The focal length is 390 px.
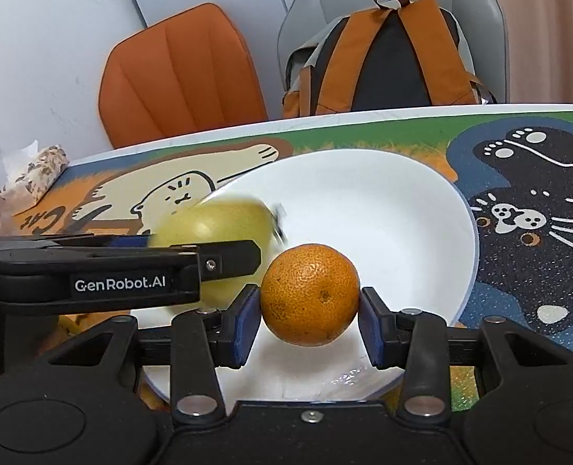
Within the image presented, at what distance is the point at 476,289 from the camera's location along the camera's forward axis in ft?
0.648

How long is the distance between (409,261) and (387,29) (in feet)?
1.737

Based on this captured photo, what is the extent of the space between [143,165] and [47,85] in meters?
0.627

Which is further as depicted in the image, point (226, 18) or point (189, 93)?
point (189, 93)

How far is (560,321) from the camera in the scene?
0.526 feet

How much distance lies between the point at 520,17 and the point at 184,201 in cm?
129.9

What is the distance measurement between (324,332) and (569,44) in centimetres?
146.6

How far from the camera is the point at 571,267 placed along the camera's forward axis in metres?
0.178

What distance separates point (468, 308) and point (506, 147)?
0.537 ft

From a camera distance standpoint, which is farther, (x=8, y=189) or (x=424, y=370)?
(x=8, y=189)

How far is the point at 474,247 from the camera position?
16.7 centimetres

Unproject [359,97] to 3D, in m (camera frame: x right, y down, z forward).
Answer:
(0.116, -0.216, 0.588)

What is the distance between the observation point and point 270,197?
286mm

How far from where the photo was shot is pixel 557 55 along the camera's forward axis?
40.79 inches

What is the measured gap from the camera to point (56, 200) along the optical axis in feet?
1.806

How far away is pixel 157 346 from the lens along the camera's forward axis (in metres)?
0.092

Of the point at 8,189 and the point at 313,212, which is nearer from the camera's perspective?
the point at 313,212

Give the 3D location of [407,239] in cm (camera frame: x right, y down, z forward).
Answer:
(7.2, 0.5, 22.4)

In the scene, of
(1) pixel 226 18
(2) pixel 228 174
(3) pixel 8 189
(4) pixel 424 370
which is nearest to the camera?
(4) pixel 424 370

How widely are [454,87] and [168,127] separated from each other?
32.35 inches

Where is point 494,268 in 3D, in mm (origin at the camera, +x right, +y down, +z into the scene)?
(120, 23, 202)

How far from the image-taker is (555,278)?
179mm

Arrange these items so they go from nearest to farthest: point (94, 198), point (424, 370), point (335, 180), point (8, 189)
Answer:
1. point (424, 370)
2. point (335, 180)
3. point (94, 198)
4. point (8, 189)
